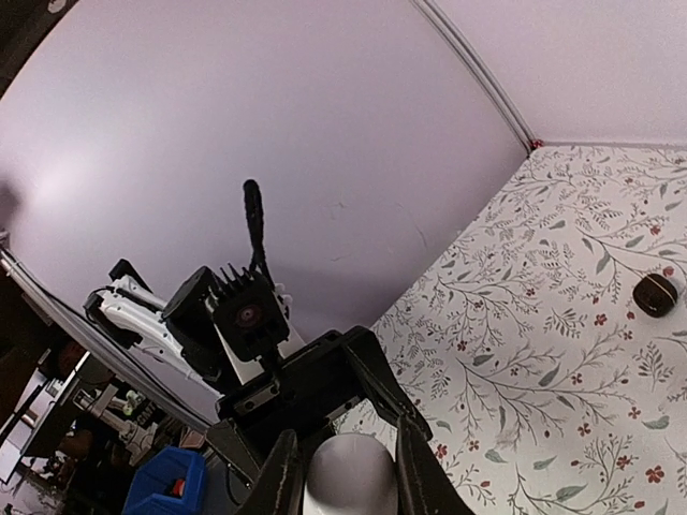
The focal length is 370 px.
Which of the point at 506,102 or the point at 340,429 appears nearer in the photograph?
the point at 340,429

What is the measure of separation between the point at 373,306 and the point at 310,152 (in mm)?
354

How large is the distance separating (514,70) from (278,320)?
71.8 cm

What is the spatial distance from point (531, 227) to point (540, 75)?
0.312 m

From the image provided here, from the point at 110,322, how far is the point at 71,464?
330.2 cm

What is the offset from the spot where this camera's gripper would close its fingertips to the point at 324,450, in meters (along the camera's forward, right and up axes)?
(-0.015, -0.006, 0.006)

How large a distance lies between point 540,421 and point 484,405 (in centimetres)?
8.2

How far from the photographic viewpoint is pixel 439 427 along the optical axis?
1.400 feet

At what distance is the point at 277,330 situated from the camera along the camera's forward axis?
0.203 metres

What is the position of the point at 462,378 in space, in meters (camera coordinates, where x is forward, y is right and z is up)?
(0.464, 0.160, -0.168)

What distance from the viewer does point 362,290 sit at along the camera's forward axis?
0.787 metres

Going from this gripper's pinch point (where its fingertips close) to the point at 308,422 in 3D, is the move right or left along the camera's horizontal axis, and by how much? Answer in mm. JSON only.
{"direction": "left", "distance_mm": 26}

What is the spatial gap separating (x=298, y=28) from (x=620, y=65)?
1.925 feet

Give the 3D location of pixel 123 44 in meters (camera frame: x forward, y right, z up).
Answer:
(0.547, -0.435, 0.415)

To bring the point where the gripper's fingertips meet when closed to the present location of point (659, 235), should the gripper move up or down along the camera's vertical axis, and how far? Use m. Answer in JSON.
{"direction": "up", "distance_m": 0.078}

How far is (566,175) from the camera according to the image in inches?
22.88

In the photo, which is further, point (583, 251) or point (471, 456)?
point (583, 251)

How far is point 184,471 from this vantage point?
75.0 cm

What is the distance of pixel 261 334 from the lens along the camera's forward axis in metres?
0.197

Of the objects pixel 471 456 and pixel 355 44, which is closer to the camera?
pixel 471 456

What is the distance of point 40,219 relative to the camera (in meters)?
0.582

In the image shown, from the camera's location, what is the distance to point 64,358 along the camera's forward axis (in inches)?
28.80

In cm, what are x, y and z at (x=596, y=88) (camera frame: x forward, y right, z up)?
(49.0, 44.0, 29.2)

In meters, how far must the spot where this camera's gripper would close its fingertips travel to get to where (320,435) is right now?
0.156

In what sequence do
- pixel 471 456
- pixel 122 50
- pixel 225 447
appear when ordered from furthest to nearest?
pixel 122 50 > pixel 471 456 > pixel 225 447

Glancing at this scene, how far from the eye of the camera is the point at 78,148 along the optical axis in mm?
575

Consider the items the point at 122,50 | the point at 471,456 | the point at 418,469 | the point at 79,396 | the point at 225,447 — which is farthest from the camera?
the point at 79,396
